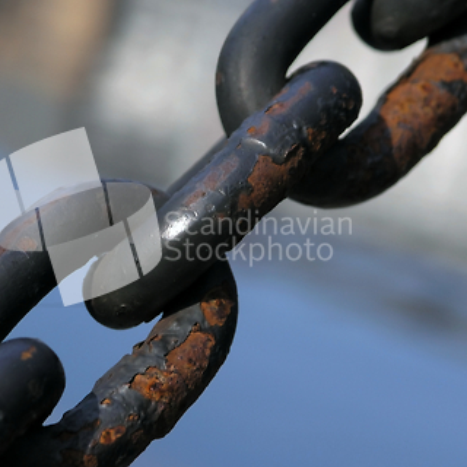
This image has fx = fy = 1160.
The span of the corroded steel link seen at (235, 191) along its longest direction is 0.072 meters.
